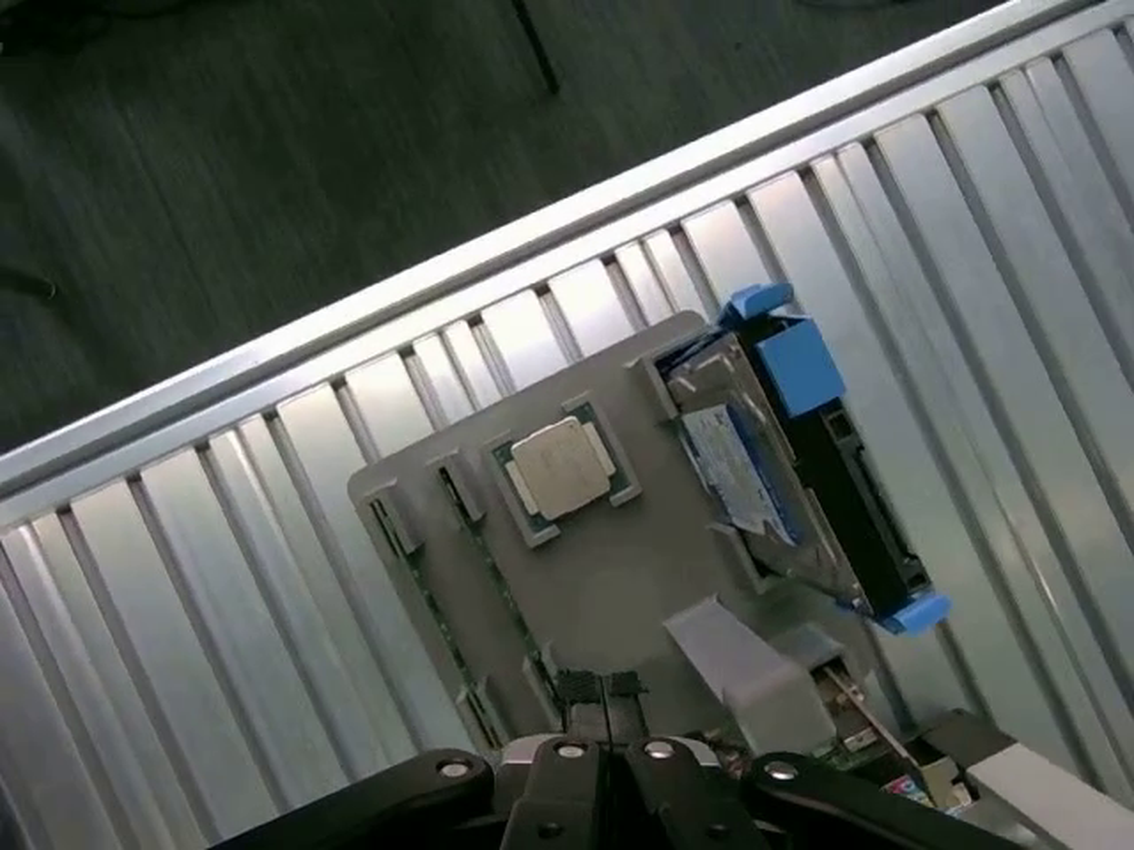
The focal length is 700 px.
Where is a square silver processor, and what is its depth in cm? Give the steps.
Pixel: (560, 468)
Endpoints: (517, 489), (604, 448)
Size in the image = sqrt((604 - 517)^2 + (489 - 448)^2) = 96 px
Actual size ≈ 4.8 cm
Distance = focal length * actual size / size in the image = 700 * 4.8 / 96 = 35.0 cm
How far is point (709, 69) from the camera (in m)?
1.26
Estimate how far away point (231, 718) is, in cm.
36.4
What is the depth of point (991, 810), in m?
0.31
